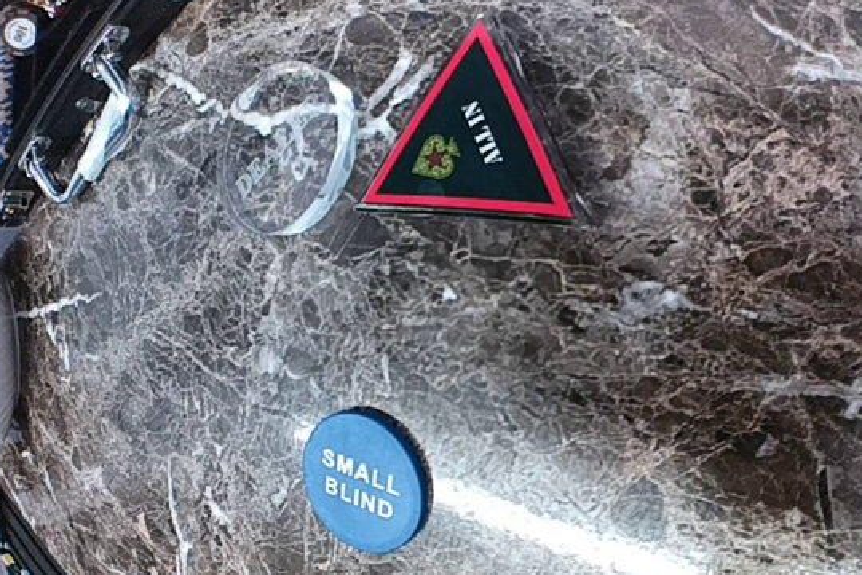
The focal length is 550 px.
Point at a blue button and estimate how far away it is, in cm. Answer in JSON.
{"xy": [364, 470], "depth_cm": 16.8}
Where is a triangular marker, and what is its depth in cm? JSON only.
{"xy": [471, 152], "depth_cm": 13.3}
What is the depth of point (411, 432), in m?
0.16
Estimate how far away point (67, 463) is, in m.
0.29
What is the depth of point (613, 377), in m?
0.14
